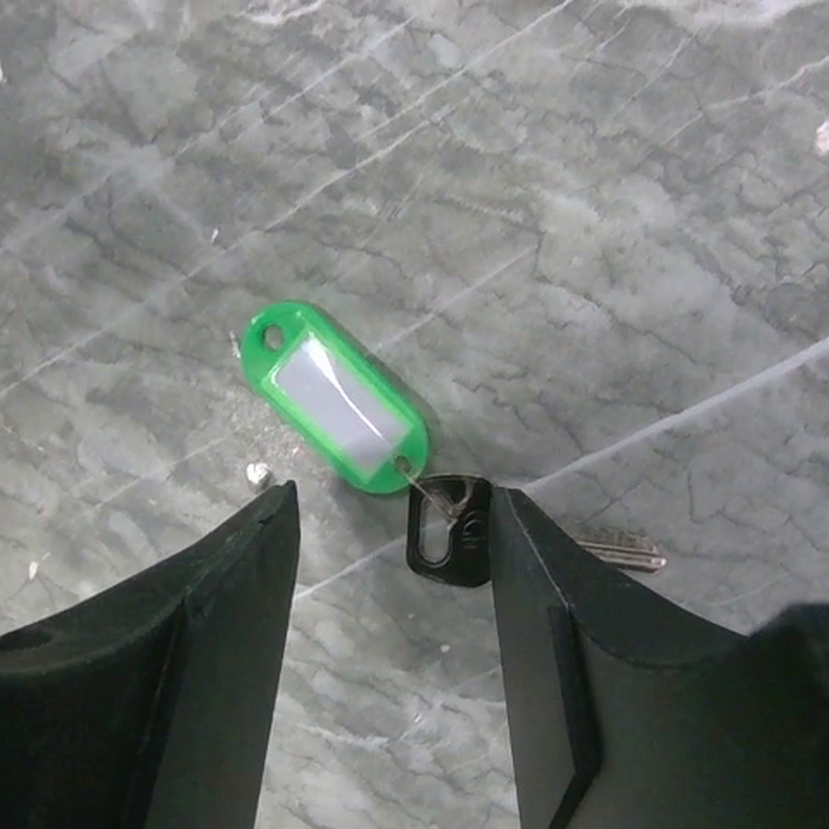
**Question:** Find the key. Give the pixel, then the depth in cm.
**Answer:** (449, 527), 16 centimeters

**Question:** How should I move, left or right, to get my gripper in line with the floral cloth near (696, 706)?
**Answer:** Not in frame

